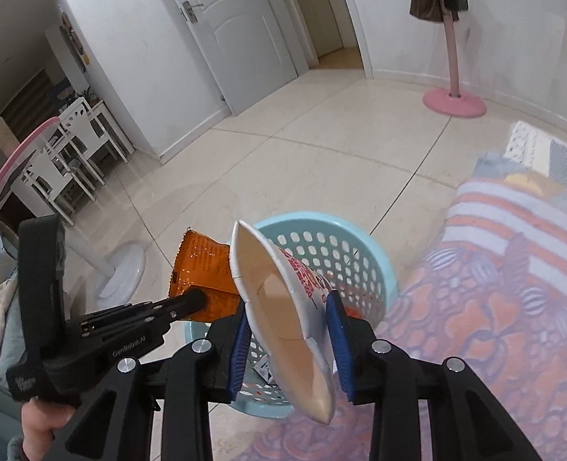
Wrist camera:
How long would a straight line from point (344, 41) to point (242, 198) be? Use cm.
283cm

Where in the image do you see a squashed red-and-white paper cup, and how far from the camera (in cm)?
(280, 308), 10cm

Would point (138, 210) be farther from the viewpoint than point (168, 122)? Reply YES or NO.
NO

